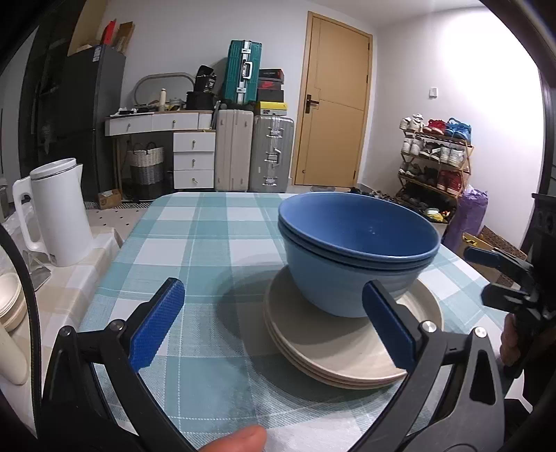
### Out of point (130, 89) and point (225, 221), which one is the farther away? Reply in plain English.
Point (130, 89) is farther.

### Which is more close to camera, point (336, 392) or point (400, 120)? Reply in plain English.
That would be point (336, 392).

### What's the depth to point (326, 51) in feet? Reply in plain English.
Roughly 7 feet from the viewpoint.

### nearer the camera? point (316, 83) or point (368, 114)
Reply in plain English.
It's point (316, 83).

